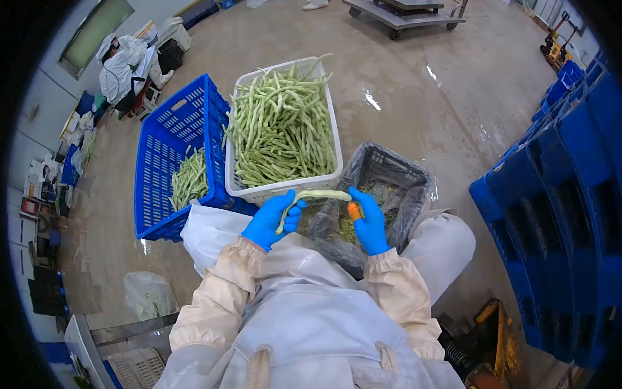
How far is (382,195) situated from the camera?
800 millimetres

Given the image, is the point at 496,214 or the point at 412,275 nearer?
the point at 412,275

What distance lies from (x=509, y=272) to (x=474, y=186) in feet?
1.422

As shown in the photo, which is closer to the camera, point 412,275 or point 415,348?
point 415,348

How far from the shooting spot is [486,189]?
58.6 cm

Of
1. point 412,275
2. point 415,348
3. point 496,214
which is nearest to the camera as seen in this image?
point 415,348

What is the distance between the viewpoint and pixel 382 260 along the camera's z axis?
36.9 cm

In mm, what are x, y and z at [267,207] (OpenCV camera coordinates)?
(-84, 24, 393)

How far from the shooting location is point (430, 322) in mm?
297

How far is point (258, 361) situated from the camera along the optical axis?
0.538ft

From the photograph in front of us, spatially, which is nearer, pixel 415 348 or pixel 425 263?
pixel 415 348

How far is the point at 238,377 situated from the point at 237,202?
0.623 m

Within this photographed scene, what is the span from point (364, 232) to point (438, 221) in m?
0.187

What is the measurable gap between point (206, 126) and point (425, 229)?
73.5 cm

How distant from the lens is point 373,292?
15.23 inches

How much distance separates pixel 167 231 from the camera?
0.652 m

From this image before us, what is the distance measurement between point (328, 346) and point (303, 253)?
1.155 feet

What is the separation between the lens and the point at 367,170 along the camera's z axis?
803mm

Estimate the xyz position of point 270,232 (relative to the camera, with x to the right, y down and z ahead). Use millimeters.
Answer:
(-77, 71, 383)

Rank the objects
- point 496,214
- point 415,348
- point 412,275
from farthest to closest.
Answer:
1. point 496,214
2. point 412,275
3. point 415,348

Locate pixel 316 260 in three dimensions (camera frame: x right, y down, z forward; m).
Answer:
(0.014, 0.173, 0.524)

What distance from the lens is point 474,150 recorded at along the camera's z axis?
2.360 ft

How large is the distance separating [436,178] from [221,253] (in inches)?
33.13
